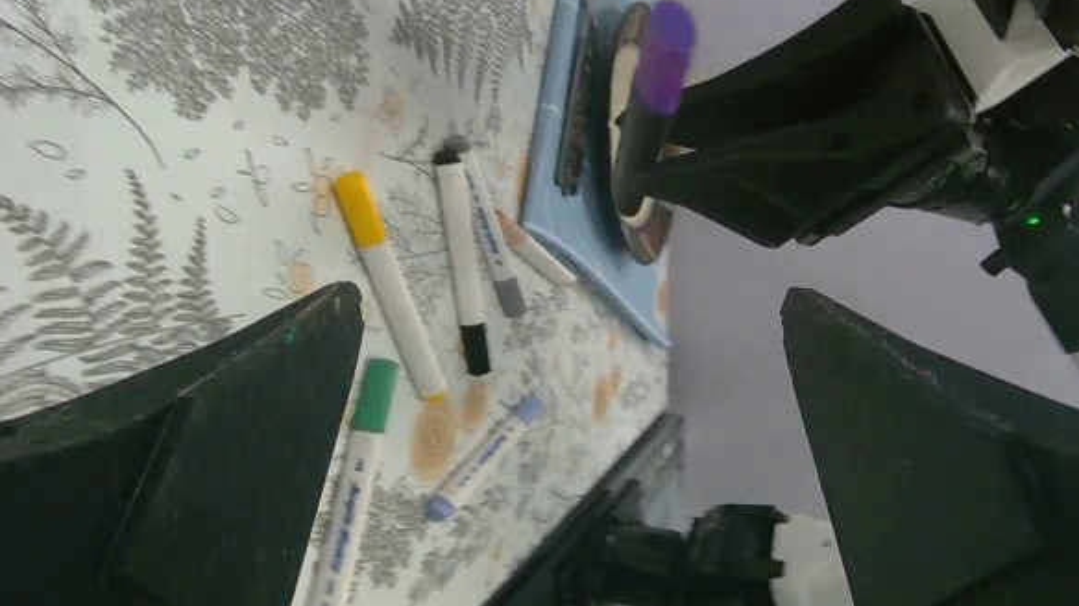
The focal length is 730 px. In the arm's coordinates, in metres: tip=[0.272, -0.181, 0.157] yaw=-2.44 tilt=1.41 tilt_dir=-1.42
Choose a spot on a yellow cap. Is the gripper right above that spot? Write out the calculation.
Yellow cap: at (355, 196)
Spot straight below the gripper: (78, 297)
Error right in the picture ~ 0.103 m
Error up in the picture ~ 0.041 m
Picture right, in the arm's axes = (cos(yaw), sin(yaw)) = (cos(-2.44), sin(-2.44)) = (-0.764, -0.645)
Picture up, in the arm's axes = (-sin(yaw), cos(yaw)) = (0.645, -0.764)
Move = error right * picture right + error up * picture up = 0.103 * (-0.764, -0.645) + 0.041 * (0.645, -0.764) = (-0.052, -0.098) m
Target = tip + move = (0.272, -0.181) + (-0.052, -0.098) = (0.220, -0.279) m
Length of the move = sqrt((-0.052)**2 + (-0.098)**2) = 0.111 m
Lined up (within 0.02 m)? 0.111 >= 0.02, so no
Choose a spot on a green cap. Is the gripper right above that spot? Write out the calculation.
Green cap: at (375, 396)
Spot straight below the gripper: (78, 297)
Error right in the picture ~ 0.126 m
Error up in the picture ~ -0.038 m
Picture right, in the arm's axes = (cos(yaw), sin(yaw)) = (cos(-2.44), sin(-2.44)) = (-0.764, -0.645)
Picture up, in the arm's axes = (-sin(yaw), cos(yaw)) = (0.645, -0.764)
Move = error right * picture right + error up * picture up = 0.126 * (-0.764, -0.645) + (-0.038) * (0.645, -0.764) = (-0.121, -0.052) m
Target = tip + move = (0.272, -0.181) + (-0.121, -0.052) = (0.151, -0.233) m
Length of the move = sqrt((-0.121)**2 + (-0.052)**2) = 0.132 m
Lined up (within 0.02 m)? 0.132 >= 0.02, so no
